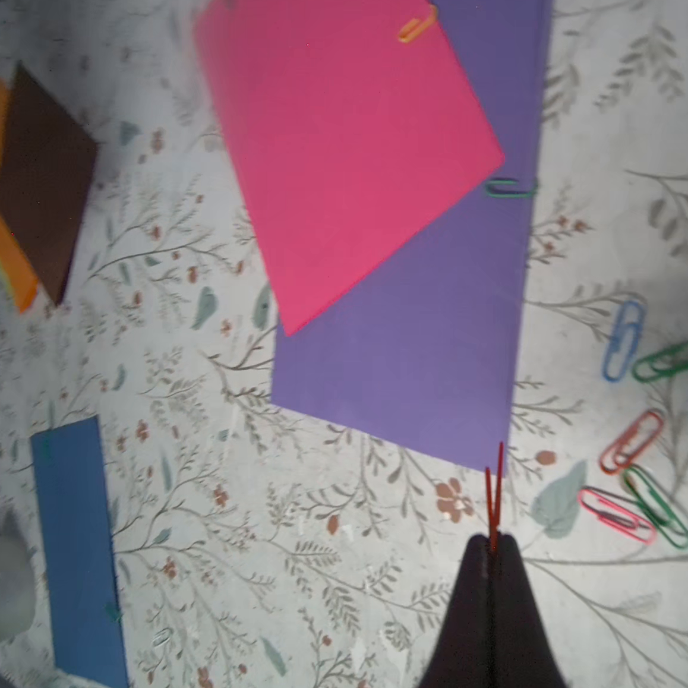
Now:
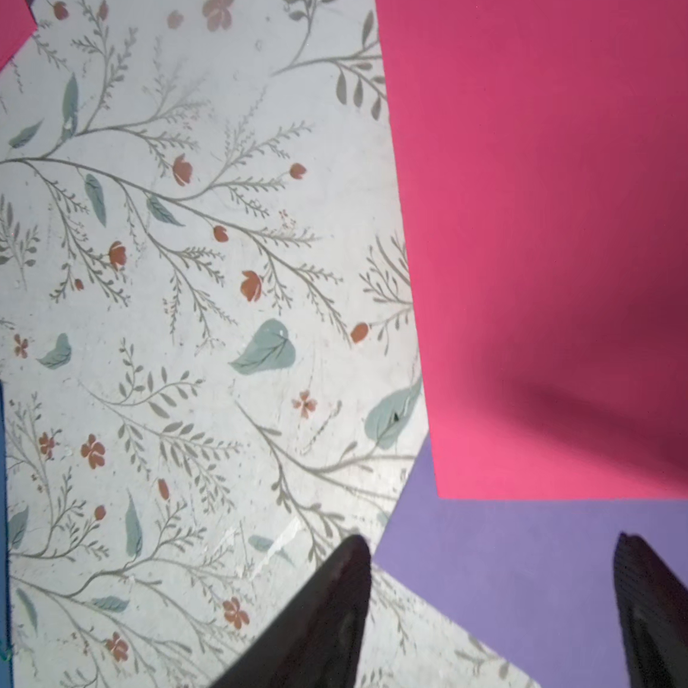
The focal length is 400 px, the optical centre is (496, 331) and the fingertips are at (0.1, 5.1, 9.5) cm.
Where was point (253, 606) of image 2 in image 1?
[228, 483]
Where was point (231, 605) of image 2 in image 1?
[217, 491]
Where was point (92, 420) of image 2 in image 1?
[139, 410]
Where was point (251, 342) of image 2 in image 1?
[198, 307]
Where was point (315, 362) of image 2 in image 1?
[225, 298]
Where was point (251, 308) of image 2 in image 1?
[194, 287]
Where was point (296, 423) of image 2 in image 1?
[224, 342]
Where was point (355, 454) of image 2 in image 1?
[252, 342]
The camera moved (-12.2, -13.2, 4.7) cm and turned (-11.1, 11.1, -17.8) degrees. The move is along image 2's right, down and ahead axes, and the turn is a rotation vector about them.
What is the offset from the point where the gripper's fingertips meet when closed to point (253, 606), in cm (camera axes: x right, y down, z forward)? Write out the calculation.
In image 1: (228, 483)
Lens distortion: small
With the camera's turn undone = (228, 483) rotated by (11.1, -11.1, 17.8) degrees = (83, 307)
Shift in y = 307 - 606 = -299 px
Pixels from centre = 307 - 331 = -24 px
Depth = (focal length × move down - pixels from centre × move ahead) / shift = (400 × (-13.2) - (-24) × 4.7) / (-299) = (-5280 - (-112.8)) / (-299) = -5167.2 / (-299) = 17.3 cm
Right of the camera ≈ -10.5 cm
Down from the camera ≈ 11.1 cm
From the fingertips = (right, down, depth) - fingertips = (-10.5, 11.1, 17.3) - (0.1, 5.1, 9.5) = (-10.6, 6.0, 7.8) cm
Would closing now pinch that exact spot? no
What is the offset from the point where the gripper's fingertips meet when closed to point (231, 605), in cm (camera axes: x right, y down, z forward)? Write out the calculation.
In image 1: (217, 491)
Lens distortion: small
With the camera's turn undone = (217, 491) rotated by (11.1, -11.1, 17.8) degrees = (67, 312)
Shift in y = 312 - 605 = -293 px
Pixels from centre = 312 - 331 = -19 px
Depth = (focal length × move down - pixels from centre × move ahead) / shift = (400 × (-13.2) - (-19) × 4.7) / (-293) = (-5280 - (-89.3)) / (-293) = -5190.7 / (-293) = 17.7 cm
Right of the camera ≈ -11.7 cm
Down from the camera ≈ 11.3 cm
From the fingertips = (right, down, depth) - fingertips = (-11.7, 11.3, 17.7) - (0.1, 5.1, 9.5) = (-11.8, 6.2, 8.2) cm
Would closing now pinch that exact spot? no
